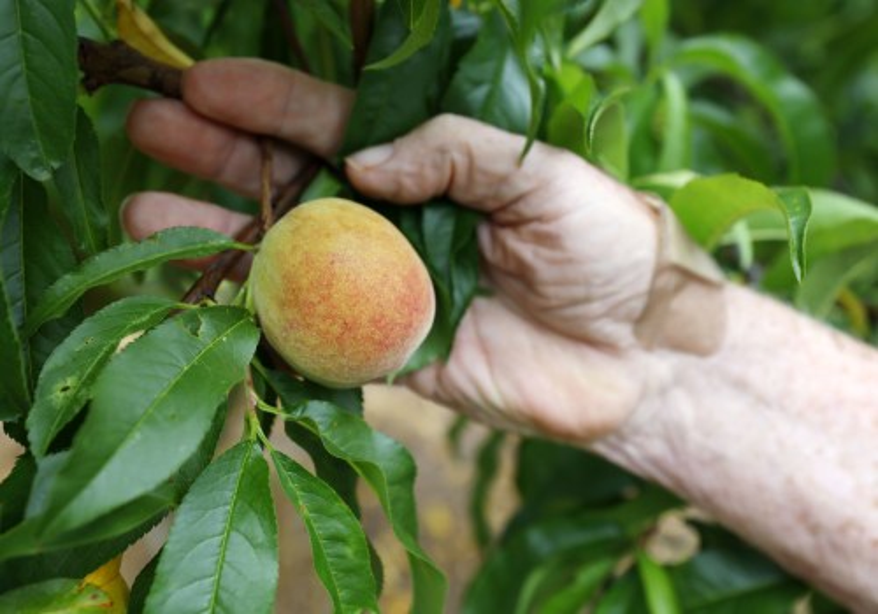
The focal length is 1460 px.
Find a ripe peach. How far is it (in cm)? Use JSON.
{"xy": [341, 293], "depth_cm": 48.2}
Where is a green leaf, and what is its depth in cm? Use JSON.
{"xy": [151, 413], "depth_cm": 41.0}
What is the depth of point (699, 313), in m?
0.676
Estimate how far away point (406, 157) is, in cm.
55.2
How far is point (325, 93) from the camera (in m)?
0.575
